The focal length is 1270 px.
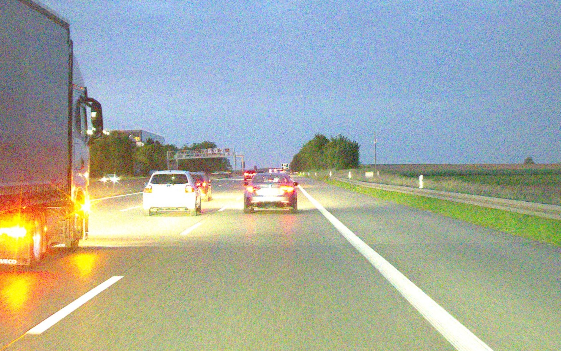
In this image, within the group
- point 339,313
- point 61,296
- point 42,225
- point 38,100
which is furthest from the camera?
point 42,225

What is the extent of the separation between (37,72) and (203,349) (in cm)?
866

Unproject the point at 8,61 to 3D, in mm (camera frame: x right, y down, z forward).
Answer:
(-3536, -1467, 16587)

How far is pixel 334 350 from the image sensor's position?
10.7m

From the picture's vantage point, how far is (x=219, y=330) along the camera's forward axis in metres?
12.0

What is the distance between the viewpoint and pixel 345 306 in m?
14.1

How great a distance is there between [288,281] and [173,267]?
258cm

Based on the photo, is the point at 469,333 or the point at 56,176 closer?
the point at 469,333

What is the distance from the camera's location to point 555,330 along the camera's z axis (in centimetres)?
1203

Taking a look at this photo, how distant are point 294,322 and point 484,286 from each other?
466cm

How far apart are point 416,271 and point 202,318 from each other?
6669 mm

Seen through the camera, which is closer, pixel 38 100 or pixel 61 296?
pixel 61 296

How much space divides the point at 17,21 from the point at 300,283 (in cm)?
511

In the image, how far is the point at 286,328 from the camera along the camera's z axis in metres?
12.2

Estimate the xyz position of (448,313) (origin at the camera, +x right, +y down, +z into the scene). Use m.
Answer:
(1.77, 1.45, 13.38)

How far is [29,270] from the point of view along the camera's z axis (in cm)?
1811

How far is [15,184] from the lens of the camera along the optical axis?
17027 millimetres

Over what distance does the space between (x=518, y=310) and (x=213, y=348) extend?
14.2ft

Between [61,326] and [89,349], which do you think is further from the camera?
[61,326]

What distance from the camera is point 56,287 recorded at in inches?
644

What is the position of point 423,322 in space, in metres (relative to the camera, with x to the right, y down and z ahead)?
(1.41, 1.45, 12.57)

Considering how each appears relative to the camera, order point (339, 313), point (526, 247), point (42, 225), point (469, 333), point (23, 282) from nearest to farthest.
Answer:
point (469, 333)
point (339, 313)
point (23, 282)
point (42, 225)
point (526, 247)

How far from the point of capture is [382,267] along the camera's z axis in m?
19.5
